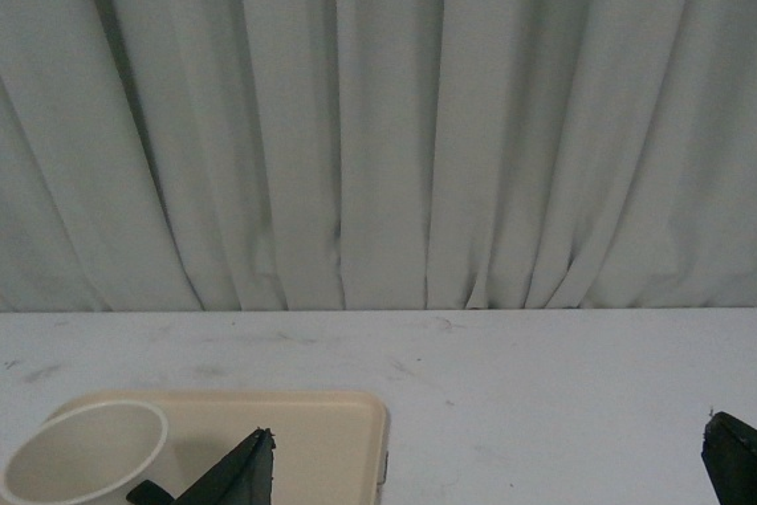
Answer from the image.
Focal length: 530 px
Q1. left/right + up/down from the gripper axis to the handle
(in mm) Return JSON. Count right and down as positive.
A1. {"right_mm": -165, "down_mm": 169}

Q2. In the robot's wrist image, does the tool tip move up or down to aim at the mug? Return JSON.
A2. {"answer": "down"}

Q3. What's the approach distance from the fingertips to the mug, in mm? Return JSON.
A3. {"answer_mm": 125}

